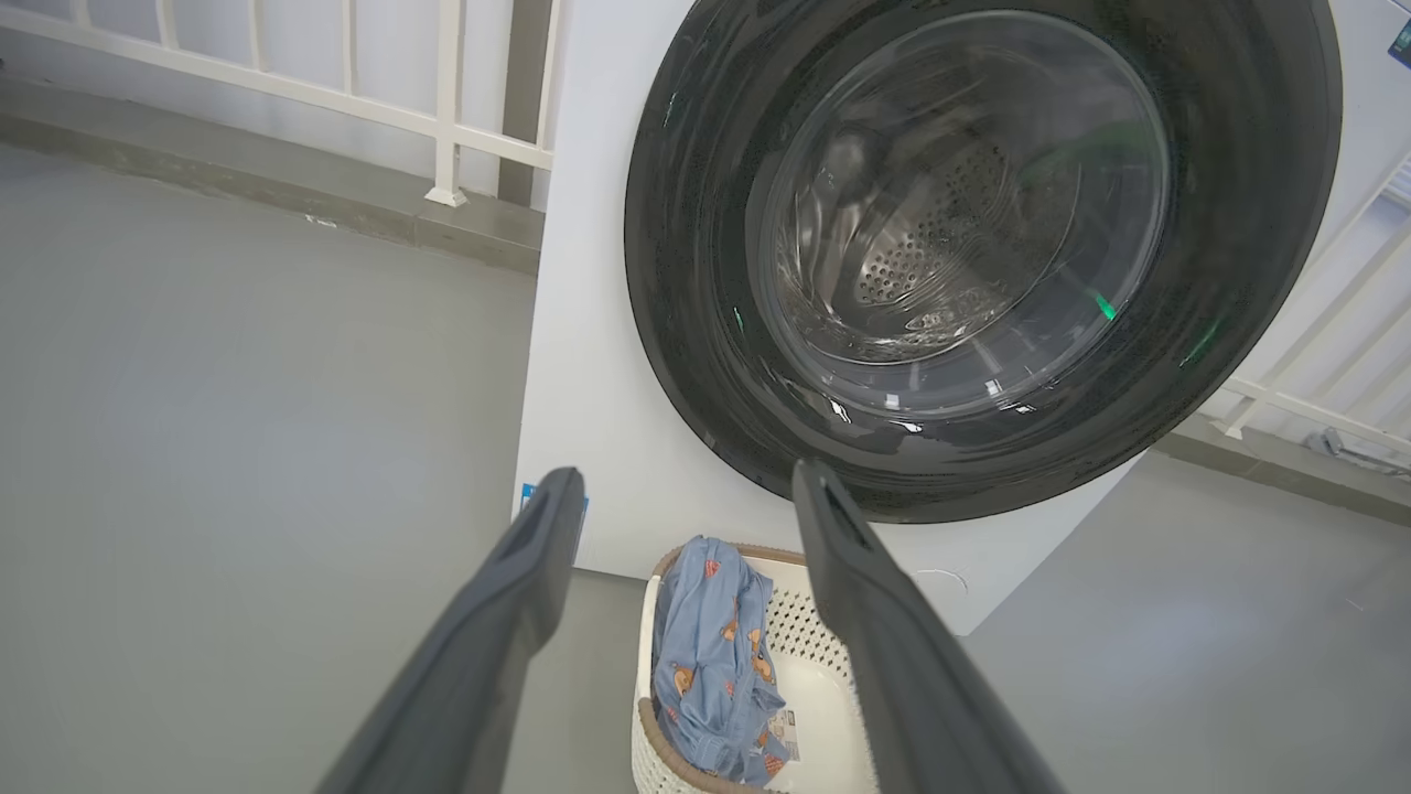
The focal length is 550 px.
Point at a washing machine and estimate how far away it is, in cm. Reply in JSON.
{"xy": [933, 229], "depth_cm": 44.1}
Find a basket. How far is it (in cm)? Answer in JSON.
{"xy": [830, 768], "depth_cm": 51.3}
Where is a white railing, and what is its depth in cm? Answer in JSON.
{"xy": [448, 36], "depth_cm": 95.3}
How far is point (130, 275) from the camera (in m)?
0.796
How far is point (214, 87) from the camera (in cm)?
109.9
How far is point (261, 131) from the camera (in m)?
1.157
